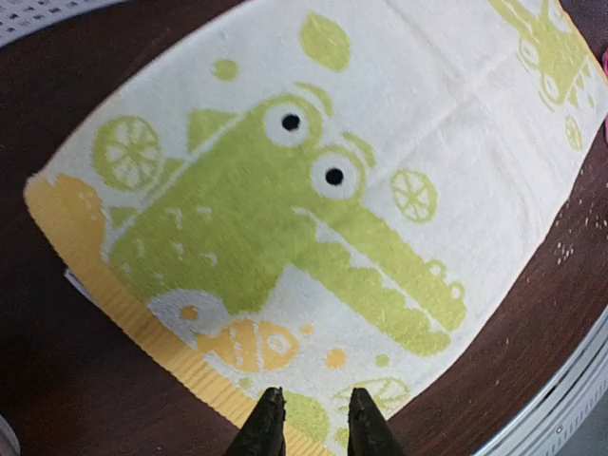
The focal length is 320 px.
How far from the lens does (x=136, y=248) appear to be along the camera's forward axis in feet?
0.454

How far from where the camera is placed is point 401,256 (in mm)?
171

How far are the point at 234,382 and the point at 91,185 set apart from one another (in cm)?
12.4

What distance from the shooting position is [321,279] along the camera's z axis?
16.0cm

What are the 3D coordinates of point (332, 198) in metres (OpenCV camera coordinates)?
(0.011, -0.020, 0.159)

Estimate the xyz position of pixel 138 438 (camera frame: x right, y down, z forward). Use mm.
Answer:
(-100, 115, 140)

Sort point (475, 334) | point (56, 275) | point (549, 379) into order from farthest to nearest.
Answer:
point (549, 379) → point (475, 334) → point (56, 275)

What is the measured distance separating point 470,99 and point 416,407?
205mm

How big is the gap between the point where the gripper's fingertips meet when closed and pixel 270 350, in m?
0.066

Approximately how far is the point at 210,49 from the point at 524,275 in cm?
25.2

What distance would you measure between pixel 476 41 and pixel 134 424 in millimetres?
333

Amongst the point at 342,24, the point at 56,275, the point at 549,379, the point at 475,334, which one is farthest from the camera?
the point at 549,379

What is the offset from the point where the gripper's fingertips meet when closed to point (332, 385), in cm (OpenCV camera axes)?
(1.0, 2.9, 7.2)

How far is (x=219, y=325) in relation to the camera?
149mm

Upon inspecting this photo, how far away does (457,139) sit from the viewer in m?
0.177

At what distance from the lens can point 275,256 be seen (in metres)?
0.153

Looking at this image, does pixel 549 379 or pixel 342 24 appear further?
pixel 549 379

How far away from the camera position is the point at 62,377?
5.09 inches

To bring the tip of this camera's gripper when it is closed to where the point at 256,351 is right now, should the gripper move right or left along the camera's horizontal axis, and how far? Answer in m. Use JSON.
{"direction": "left", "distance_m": 0.029}

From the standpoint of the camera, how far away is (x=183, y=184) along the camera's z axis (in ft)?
0.470

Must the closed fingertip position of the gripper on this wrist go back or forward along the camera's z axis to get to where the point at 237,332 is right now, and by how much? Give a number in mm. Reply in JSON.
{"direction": "forward", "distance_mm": 58}

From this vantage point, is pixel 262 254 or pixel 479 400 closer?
pixel 262 254

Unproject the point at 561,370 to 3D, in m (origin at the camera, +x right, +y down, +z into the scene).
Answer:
(0.238, 0.126, 0.222)

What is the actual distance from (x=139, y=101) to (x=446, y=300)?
205 millimetres

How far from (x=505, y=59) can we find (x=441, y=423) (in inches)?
10.79

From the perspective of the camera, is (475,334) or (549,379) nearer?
(475,334)

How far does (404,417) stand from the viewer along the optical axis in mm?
180
